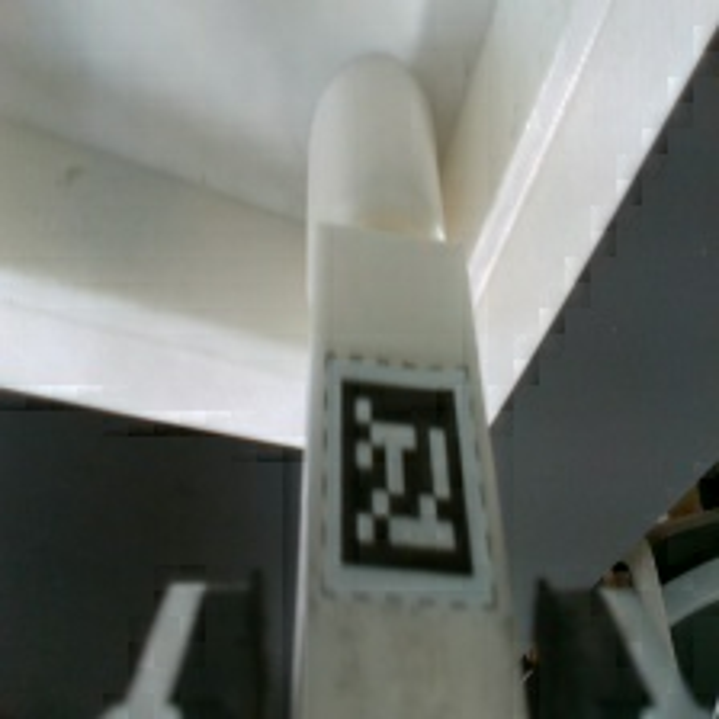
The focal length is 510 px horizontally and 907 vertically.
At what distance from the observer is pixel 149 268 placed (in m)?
0.121

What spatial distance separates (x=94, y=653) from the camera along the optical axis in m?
0.295

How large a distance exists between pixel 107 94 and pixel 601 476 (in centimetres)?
21.6

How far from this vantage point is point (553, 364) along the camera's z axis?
0.627 ft

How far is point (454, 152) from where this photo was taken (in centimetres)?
13.1

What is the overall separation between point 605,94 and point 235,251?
87 mm

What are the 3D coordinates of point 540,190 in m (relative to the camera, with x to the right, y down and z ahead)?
(0.038, -0.020, 0.110)

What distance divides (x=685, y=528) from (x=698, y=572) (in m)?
0.058

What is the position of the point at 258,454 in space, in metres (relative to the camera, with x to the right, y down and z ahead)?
(-0.043, 0.023, 0.206)

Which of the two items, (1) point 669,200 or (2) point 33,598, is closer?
(1) point 669,200

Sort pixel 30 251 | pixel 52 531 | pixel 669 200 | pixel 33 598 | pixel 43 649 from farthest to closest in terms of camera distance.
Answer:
1. pixel 43 649
2. pixel 33 598
3. pixel 52 531
4. pixel 669 200
5. pixel 30 251

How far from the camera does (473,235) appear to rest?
0.117m

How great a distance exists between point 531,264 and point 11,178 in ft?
0.396

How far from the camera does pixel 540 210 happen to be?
0.113m

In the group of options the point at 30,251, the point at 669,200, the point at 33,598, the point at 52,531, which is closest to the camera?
the point at 30,251

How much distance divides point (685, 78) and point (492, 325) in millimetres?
51

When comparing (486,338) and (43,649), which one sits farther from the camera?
(43,649)

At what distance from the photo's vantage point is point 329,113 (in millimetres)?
120

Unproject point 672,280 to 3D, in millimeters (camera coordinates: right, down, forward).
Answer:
(105, -14, 173)

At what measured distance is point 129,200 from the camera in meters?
0.125

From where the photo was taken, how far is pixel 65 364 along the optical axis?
126mm

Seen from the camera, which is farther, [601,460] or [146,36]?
[601,460]
